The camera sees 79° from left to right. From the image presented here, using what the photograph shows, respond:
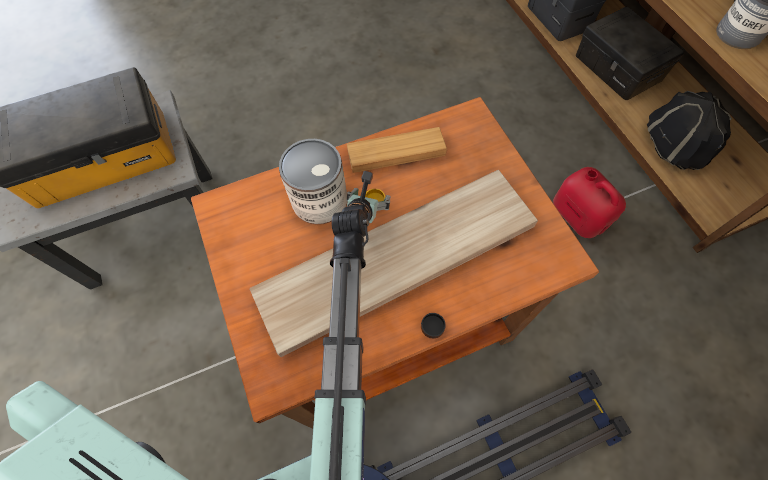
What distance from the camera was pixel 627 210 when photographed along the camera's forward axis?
2.353 metres

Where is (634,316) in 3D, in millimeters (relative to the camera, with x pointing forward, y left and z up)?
(2113, -1141, -348)

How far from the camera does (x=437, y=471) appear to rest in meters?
1.847

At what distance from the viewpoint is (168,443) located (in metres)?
1.905

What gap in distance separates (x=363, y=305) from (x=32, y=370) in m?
1.754

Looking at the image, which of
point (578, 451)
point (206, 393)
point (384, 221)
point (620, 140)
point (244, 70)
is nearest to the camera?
point (384, 221)

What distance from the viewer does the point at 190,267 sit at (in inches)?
88.46

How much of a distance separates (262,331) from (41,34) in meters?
2.993

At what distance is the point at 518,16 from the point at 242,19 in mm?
1783

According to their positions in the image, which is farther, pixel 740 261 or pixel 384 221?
pixel 740 261

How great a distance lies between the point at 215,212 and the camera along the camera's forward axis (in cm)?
138.9

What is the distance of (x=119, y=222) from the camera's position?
236.1 centimetres

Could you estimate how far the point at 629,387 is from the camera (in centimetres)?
197.8

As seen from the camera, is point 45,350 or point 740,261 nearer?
point 45,350

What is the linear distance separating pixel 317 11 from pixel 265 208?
2154 millimetres

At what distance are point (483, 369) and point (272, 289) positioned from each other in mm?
1153

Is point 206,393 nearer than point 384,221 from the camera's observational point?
No

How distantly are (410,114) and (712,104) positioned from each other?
56.95 inches

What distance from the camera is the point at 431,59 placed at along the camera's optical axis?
282.9 cm

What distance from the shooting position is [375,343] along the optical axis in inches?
47.67

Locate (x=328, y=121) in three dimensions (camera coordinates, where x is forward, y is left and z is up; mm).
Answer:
(2629, 315, 672)

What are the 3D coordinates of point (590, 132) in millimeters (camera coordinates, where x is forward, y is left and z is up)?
(2572, -1145, 596)

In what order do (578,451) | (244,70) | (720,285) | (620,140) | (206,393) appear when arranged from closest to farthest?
(578,451), (206,393), (720,285), (620,140), (244,70)
